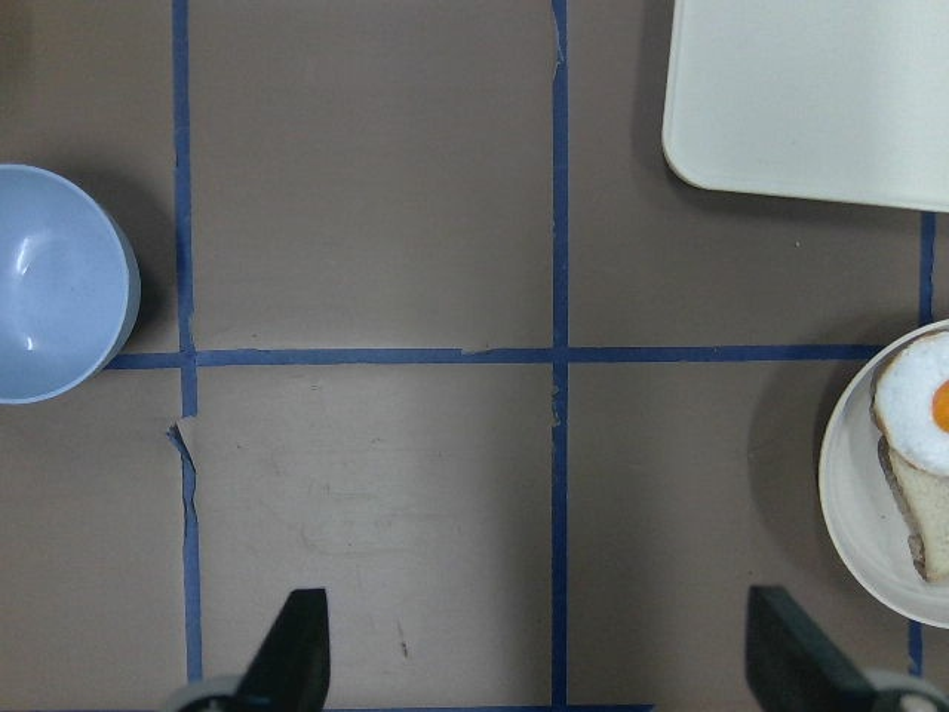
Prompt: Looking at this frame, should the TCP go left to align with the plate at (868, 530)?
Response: no

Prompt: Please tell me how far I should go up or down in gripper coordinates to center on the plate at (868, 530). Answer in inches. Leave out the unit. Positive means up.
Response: -3.4

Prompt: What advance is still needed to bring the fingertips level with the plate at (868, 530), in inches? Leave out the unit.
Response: 11.1

